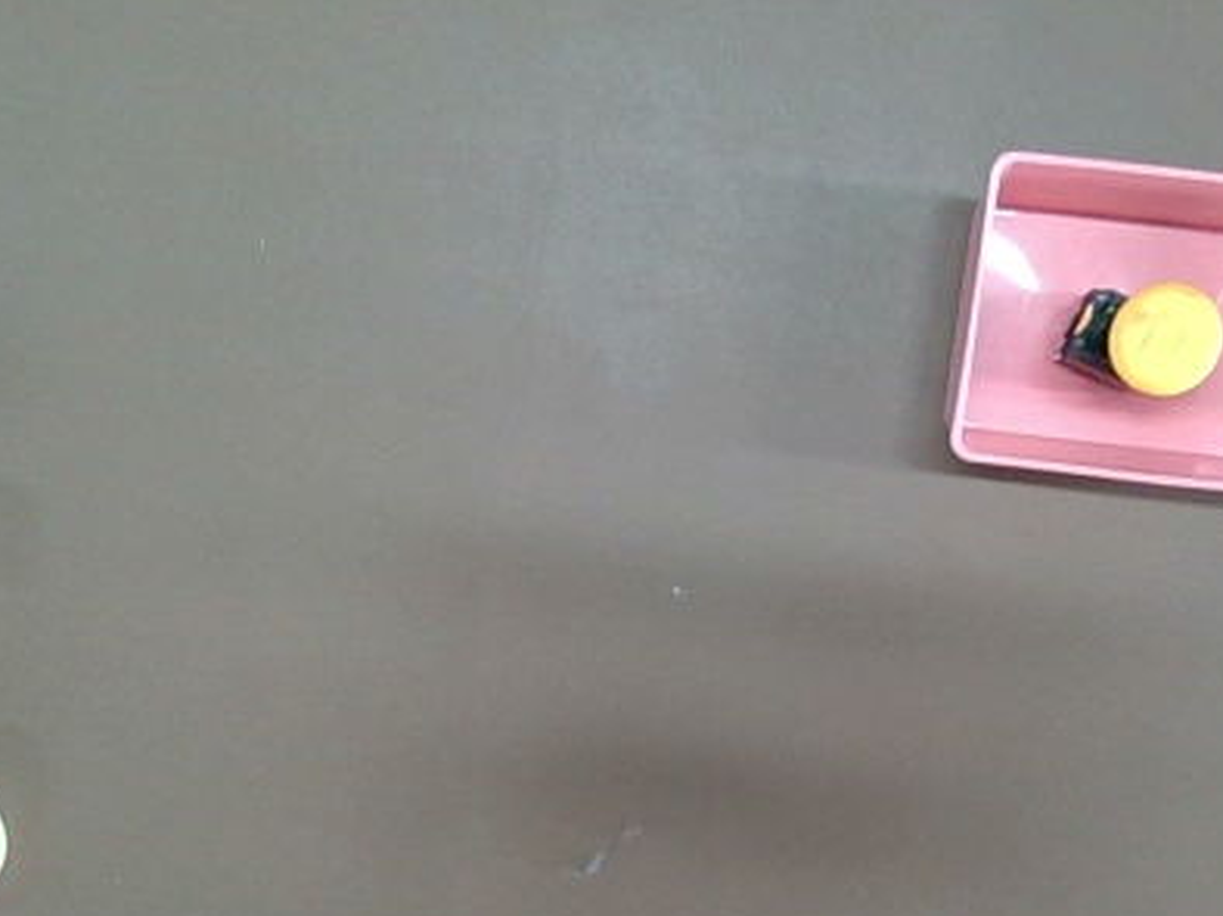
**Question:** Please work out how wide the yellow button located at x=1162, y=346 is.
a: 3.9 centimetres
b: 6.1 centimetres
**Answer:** a

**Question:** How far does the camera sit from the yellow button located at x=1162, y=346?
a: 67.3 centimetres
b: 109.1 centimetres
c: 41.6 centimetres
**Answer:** c

